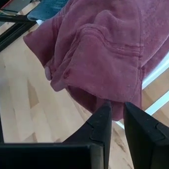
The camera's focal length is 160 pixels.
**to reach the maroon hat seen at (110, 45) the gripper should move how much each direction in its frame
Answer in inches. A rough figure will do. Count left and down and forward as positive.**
(0, -1, 2)

